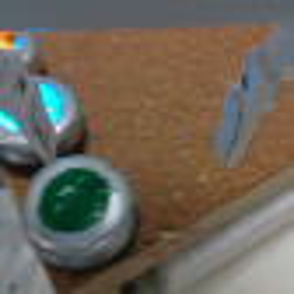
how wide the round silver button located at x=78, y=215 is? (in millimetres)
My estimate is 63 mm.
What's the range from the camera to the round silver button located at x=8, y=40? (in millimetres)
It's about 295 mm away.
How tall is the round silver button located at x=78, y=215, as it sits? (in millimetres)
It stands 42 mm high.
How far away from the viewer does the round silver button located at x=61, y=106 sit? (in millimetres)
The depth is 256 mm.
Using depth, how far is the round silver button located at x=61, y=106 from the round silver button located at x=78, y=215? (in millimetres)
My estimate is 85 mm.
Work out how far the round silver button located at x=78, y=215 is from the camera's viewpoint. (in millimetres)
208 mm.
